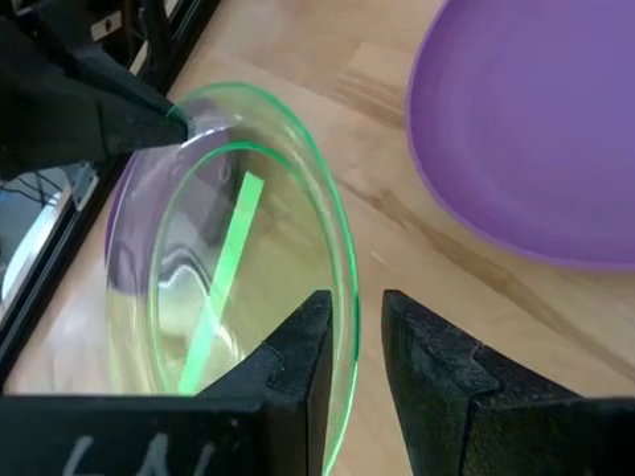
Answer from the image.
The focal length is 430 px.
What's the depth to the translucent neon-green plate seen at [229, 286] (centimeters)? Maybe 17.6 cm.
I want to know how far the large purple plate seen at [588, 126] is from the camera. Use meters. That's 0.185 m.
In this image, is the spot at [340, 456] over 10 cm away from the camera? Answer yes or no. yes
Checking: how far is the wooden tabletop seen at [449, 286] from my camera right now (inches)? Approximately 8.2 in.
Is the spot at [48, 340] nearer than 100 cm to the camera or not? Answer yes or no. yes
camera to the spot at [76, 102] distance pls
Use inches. Somewhere near 6.5 in.
